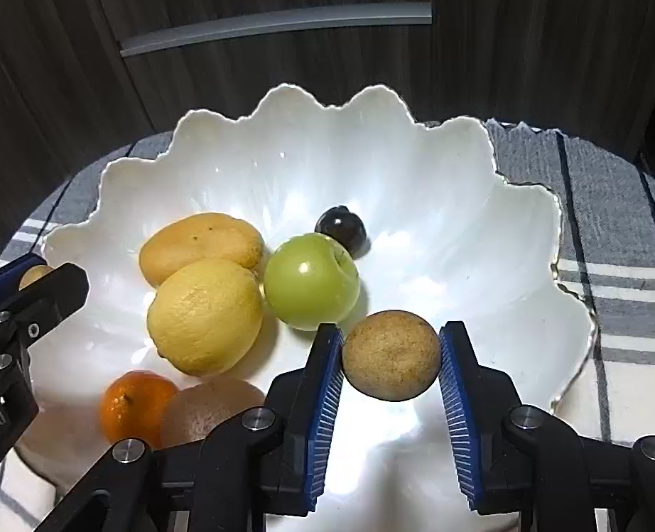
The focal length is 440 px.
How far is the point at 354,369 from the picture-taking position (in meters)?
0.112

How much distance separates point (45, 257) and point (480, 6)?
634mm

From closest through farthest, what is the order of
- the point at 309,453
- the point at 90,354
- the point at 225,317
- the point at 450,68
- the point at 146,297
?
1. the point at 309,453
2. the point at 225,317
3. the point at 90,354
4. the point at 146,297
5. the point at 450,68

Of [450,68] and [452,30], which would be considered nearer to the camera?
[452,30]

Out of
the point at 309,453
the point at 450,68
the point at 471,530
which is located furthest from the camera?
the point at 450,68

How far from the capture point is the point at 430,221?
23.7 cm

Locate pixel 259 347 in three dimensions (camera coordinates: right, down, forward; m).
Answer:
(-0.037, 0.045, 0.235)

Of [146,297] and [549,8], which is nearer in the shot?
[146,297]

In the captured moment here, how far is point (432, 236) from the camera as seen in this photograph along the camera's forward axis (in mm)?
236

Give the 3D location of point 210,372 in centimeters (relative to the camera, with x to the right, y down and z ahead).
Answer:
(-5.7, 5.2, 20.4)

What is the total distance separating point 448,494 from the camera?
15.8 centimetres

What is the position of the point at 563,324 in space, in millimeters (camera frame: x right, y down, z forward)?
(90, 25, 151)

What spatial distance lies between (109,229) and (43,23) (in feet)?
2.484

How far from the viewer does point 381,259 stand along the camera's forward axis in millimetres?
250

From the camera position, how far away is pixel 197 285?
0.200 metres

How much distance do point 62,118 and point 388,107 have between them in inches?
37.99

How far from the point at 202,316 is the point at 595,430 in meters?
0.198

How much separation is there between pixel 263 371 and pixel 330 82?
0.611 m

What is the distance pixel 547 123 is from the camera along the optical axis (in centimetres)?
69.3

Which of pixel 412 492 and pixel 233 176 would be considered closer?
pixel 412 492

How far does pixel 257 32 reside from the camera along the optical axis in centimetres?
64.4

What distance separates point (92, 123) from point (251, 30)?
49.0 centimetres

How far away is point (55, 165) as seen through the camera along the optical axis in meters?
1.010
